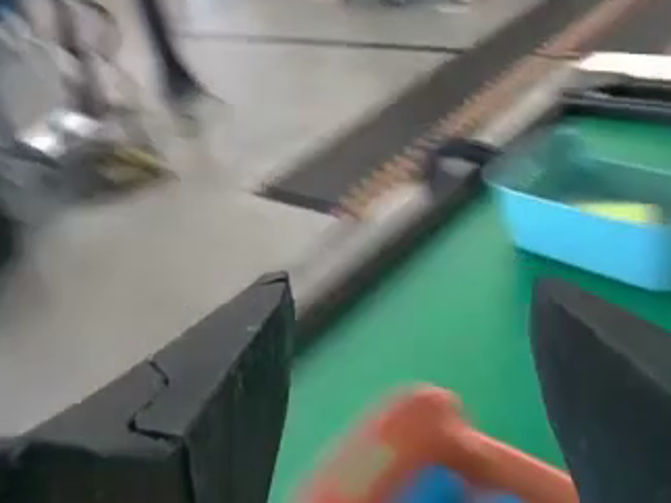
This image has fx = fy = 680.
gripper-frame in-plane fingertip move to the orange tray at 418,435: 2.2 cm right / 17.7 cm down
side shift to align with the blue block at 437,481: 2.9 cm right
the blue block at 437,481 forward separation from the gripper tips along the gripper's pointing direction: 15.6 cm
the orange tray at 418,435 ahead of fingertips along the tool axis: 17.7 cm
